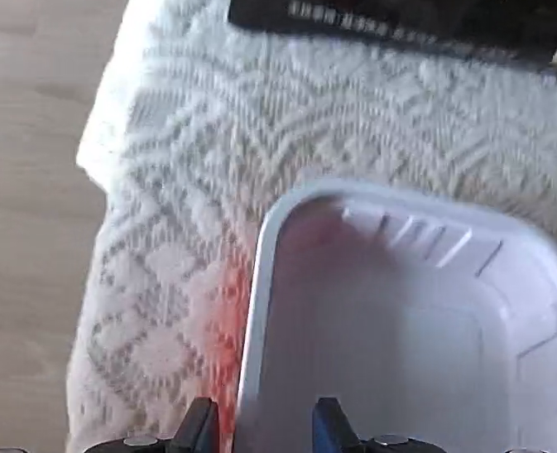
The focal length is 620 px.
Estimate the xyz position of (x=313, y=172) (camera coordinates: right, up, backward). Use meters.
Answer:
(0.014, 0.021, -0.244)

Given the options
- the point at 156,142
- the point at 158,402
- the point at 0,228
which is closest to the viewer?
the point at 158,402

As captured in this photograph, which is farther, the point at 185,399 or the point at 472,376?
the point at 472,376

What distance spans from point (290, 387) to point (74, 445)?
74 millimetres

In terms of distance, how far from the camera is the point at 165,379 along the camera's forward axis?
19.5 centimetres

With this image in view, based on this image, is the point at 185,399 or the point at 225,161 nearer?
the point at 185,399

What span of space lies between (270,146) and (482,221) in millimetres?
88

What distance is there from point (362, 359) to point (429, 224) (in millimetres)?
53

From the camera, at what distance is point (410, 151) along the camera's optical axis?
0.26 meters

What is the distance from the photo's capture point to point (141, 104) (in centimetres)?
24.6

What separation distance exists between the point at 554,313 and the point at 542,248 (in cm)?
2.4

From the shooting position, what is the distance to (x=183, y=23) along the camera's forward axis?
0.27 metres

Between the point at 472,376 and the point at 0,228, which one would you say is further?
the point at 0,228

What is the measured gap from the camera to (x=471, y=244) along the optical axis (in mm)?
218

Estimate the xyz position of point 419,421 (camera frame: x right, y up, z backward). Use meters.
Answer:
(0.050, -0.068, -0.206)

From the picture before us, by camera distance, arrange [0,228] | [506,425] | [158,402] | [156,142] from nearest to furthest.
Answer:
[158,402] < [506,425] < [156,142] < [0,228]

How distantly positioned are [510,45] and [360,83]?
0.253 feet

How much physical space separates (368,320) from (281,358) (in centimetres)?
3.7

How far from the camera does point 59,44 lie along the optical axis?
2.502 ft

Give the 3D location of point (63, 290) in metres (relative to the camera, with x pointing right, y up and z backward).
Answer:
(-0.224, -0.065, -0.615)

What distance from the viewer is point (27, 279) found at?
612 mm

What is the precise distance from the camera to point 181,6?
0.904ft

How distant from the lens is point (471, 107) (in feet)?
0.93
